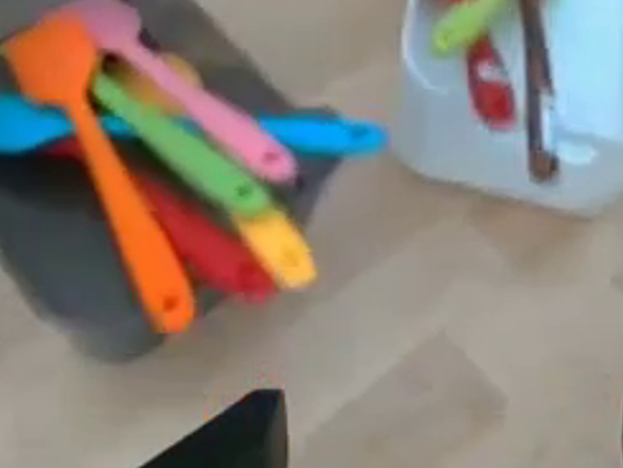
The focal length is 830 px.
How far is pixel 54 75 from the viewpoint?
0.388m

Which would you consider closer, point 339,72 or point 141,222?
point 141,222

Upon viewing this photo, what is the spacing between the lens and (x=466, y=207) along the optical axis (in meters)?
0.419

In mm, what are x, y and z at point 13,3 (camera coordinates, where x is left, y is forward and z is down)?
(144, 415, -111)

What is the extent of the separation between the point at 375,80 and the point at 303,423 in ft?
0.627

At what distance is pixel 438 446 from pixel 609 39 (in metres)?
0.259

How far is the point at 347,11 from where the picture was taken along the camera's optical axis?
18.38 inches

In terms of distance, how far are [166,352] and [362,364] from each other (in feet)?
0.291

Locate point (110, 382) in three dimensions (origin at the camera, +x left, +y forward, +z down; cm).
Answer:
(8.7, 36.4, 6.5)

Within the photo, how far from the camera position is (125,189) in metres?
0.325

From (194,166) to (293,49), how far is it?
0.518 ft

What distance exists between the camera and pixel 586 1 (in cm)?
47.9

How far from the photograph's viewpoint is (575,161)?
1.230ft

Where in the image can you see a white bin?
(555, 34)

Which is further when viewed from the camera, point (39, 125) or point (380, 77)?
point (380, 77)

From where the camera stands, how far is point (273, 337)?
1.247 feet

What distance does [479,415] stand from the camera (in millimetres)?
372

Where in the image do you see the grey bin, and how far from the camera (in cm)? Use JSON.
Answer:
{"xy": [36, 186], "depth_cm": 40.0}

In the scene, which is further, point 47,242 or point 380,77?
point 380,77
